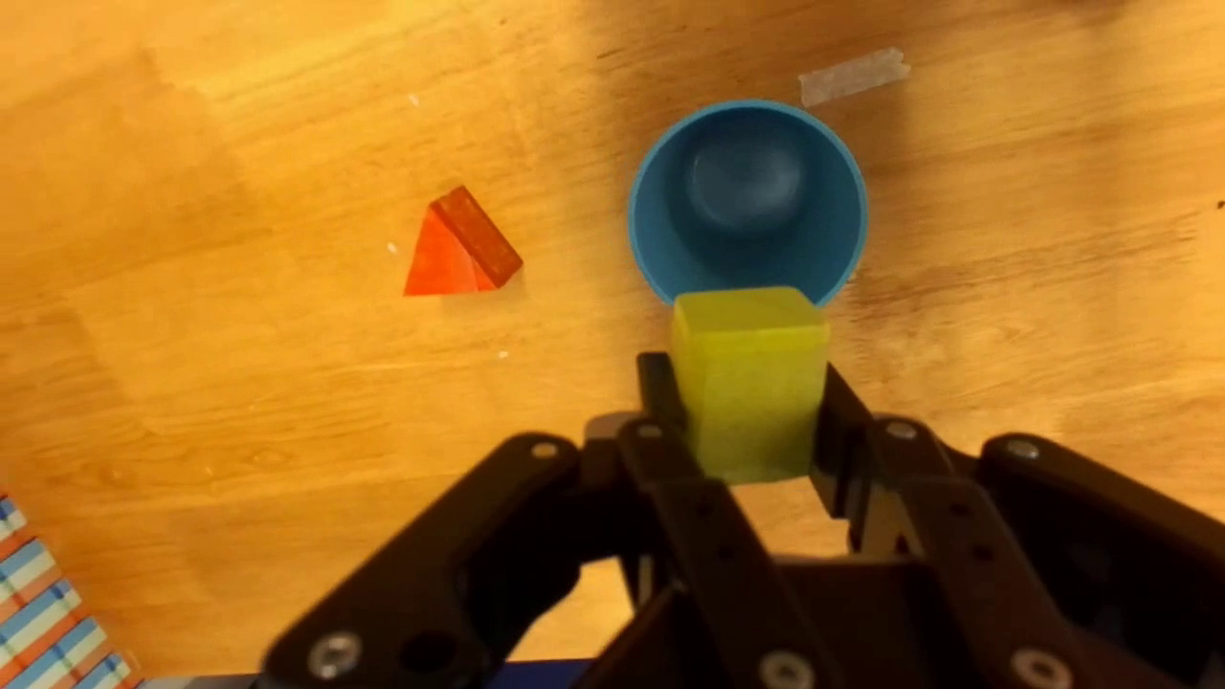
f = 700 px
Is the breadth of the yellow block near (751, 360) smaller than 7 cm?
yes
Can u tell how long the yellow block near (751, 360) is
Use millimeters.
41 mm
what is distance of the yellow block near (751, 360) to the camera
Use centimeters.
13.6 cm
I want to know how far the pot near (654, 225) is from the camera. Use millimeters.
247 mm
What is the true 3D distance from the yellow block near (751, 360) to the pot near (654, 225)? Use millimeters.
120 mm
